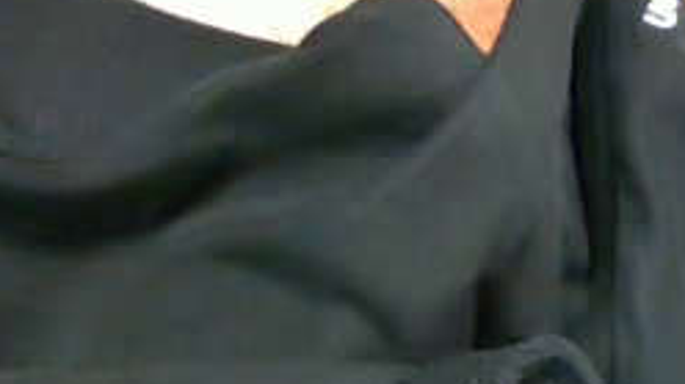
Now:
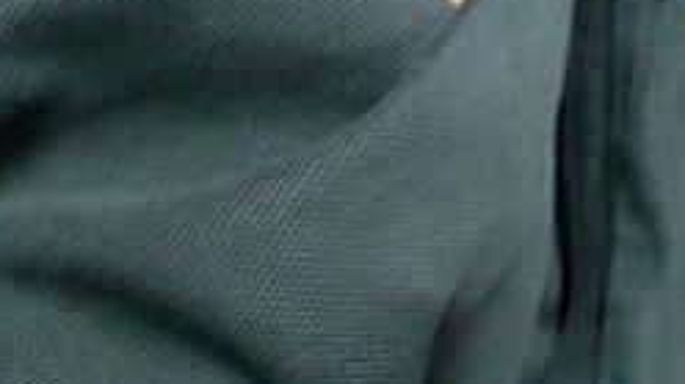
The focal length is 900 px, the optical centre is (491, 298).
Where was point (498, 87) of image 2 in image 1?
[512, 115]
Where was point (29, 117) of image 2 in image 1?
[224, 157]
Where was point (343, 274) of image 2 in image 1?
[419, 240]
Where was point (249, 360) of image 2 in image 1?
[366, 297]
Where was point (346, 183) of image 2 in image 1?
[417, 184]
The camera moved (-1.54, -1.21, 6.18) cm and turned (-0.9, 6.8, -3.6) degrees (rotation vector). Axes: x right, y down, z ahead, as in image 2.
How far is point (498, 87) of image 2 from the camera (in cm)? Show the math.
Match in image 1: (512, 115)
Lens distortion: small
With the camera's turn undone = (512, 115) rotated by (0.9, -6.8, 3.6) degrees = (417, 98)
Shift in x = 417 - 498 = -81 px
Pixels from centre = 417 - 491 = -74 px
Depth = (focal length · move right - pixels from centre · move ahead) / shift = (900 · (-1.54) - (-74) · 6.18) / (-81) = (-1386 - (-457.32)) / (-81) = -928.68 / (-81) = 11.5 cm
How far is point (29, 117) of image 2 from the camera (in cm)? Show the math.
Match in image 1: (224, 157)
Lens distortion: small
With the camera's turn undone = (224, 157) rotated by (0.9, -6.8, 3.6) degrees = (113, 115)
Shift in x = 113 - 29 = 84 px
Pixels from centre = 113 - 491 = -378 px
Depth = (focal length · move right - pixels from centre · move ahead) / shift = (900 · (-1.54) - (-378) · 6.18) / 84 = (-1386 - (-2336.04)) / 84 = 950.04 / 84 = 11.3 cm
